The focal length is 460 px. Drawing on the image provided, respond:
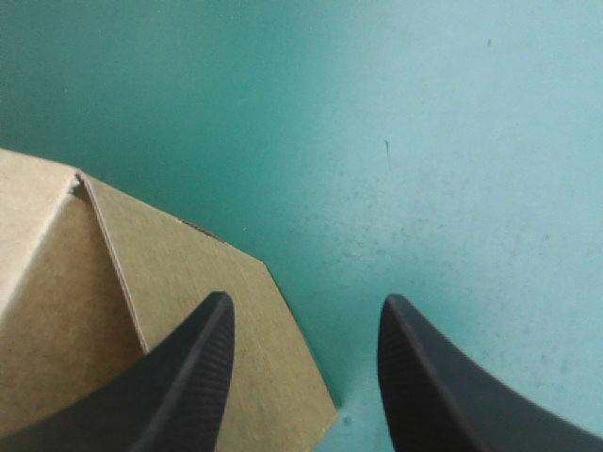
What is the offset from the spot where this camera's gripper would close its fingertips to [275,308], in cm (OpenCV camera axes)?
(-1.6, 2.8, 14.5)

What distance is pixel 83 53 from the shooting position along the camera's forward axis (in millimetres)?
365

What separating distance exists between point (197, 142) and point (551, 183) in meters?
0.23

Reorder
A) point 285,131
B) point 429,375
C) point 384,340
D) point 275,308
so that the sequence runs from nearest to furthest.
point 429,375 < point 384,340 < point 275,308 < point 285,131

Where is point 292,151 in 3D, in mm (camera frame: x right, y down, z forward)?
(-5, -36, 313)

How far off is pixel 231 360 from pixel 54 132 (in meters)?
0.31

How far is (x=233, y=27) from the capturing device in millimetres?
339

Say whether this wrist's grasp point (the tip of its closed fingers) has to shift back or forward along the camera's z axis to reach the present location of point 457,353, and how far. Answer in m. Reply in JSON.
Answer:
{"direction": "back", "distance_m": 0.032}

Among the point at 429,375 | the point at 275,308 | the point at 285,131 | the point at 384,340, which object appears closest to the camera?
the point at 429,375

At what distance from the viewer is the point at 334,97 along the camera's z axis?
0.31m

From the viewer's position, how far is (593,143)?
27.2 centimetres

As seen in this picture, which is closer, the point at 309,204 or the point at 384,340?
the point at 384,340

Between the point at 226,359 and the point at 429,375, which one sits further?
the point at 226,359

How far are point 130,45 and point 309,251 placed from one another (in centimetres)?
21.0

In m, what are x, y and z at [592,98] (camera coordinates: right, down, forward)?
(0.171, -0.062, 0.276)

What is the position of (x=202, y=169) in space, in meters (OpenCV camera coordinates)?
(-0.069, -0.024, 0.325)

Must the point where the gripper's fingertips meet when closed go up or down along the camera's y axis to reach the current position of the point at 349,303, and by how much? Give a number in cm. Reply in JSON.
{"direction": "down", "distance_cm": 3.0}

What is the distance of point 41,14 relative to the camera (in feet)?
1.25

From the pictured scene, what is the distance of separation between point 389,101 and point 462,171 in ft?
0.21

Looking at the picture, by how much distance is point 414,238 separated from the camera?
0.29 m

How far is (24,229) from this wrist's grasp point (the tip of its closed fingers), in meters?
0.08

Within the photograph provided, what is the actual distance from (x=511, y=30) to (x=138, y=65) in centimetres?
25.9

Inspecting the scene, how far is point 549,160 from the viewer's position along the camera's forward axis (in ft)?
0.91

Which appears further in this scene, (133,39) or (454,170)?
(133,39)

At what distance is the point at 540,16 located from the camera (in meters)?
0.29

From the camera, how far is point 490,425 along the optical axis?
6.6 cm

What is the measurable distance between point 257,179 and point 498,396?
25.2 centimetres
